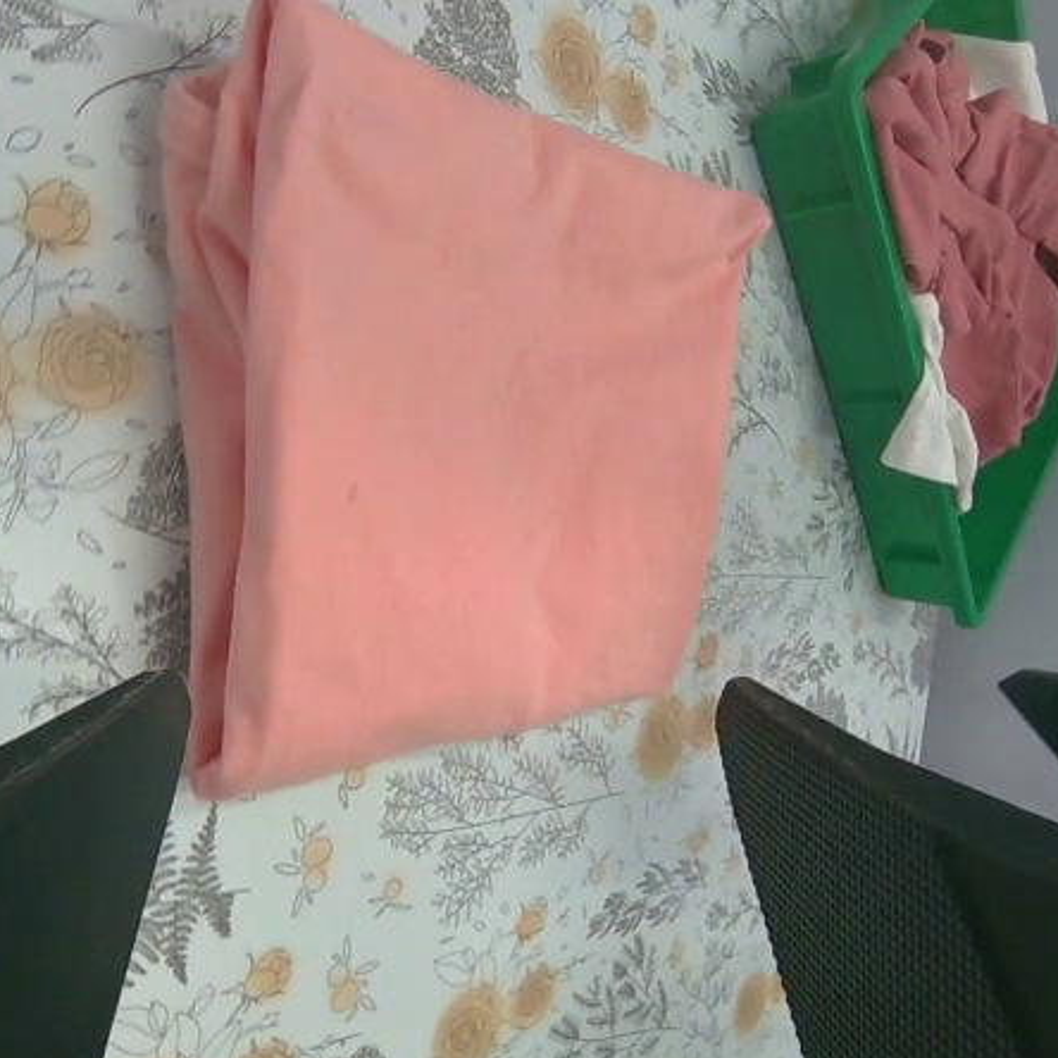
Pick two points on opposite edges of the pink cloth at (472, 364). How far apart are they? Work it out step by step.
Actual span ≈ 21.6 cm
Edge pixels: (460, 84), (490, 734)
Apparent span = √((490 - 460)² + (734 - 84)²) = 651 px
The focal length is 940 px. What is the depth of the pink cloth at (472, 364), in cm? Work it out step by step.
Distance from the camera = focal length × actual span / apparent span = 940 × 21.6 / 651 = 31.2 cm
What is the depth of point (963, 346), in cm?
57.3
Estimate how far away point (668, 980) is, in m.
0.506
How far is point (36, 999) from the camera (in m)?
0.099
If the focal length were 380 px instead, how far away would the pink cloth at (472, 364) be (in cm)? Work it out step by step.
Distance from the camera = focal length × actual span / apparent span = 380 × 21.6 / 651 = 12.6 cm
